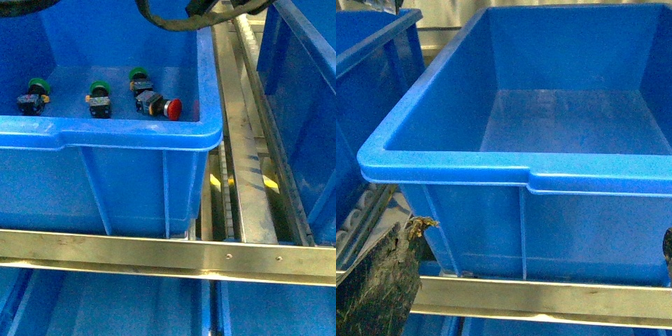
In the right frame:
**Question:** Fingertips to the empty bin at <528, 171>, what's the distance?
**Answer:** 0.068 metres

